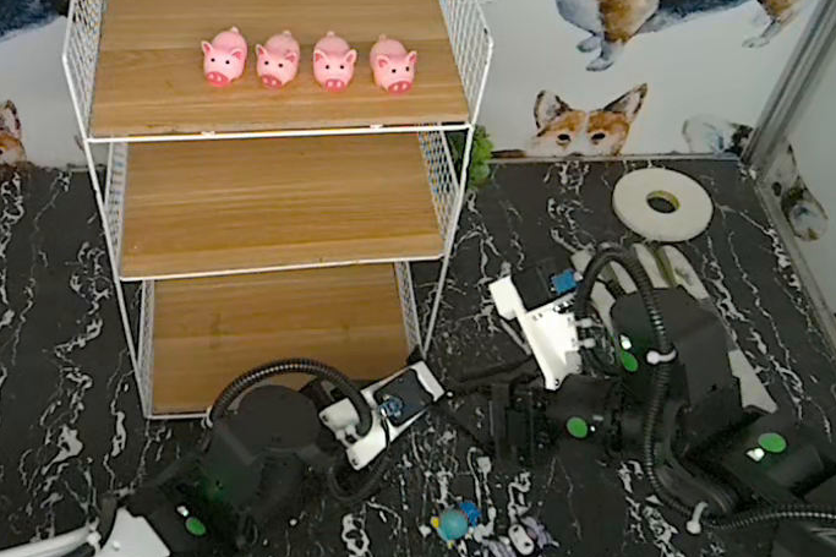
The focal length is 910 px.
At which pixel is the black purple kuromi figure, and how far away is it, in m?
(525, 539), 0.879 m
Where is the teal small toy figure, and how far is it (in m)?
(452, 525), 0.898 m
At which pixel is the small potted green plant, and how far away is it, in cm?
(484, 141), 105.9 cm
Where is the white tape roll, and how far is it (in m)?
(653, 201), 1.194 m
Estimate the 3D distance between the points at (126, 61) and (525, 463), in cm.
44.1
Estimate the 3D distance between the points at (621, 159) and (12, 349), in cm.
83.7
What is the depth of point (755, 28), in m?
1.126
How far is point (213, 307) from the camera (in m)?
1.080
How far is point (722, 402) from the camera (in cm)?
60.0
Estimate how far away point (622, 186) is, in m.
1.211
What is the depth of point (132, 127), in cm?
69.1
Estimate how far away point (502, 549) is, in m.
0.878
